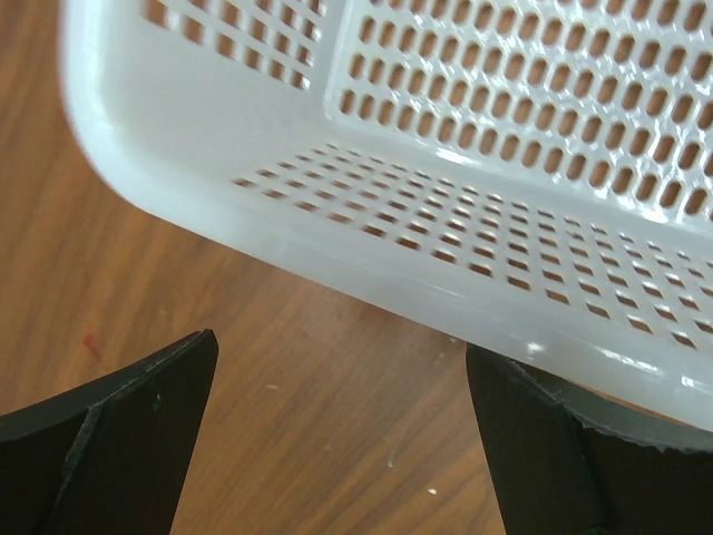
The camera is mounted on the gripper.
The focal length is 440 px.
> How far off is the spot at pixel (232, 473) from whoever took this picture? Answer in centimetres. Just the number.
26.3
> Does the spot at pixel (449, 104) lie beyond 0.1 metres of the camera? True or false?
true
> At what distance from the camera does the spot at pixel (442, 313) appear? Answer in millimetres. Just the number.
105
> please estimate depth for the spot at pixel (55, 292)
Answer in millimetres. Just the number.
273
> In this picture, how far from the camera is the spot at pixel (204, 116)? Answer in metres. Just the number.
0.143
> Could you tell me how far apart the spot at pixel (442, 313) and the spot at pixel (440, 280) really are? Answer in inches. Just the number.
0.3
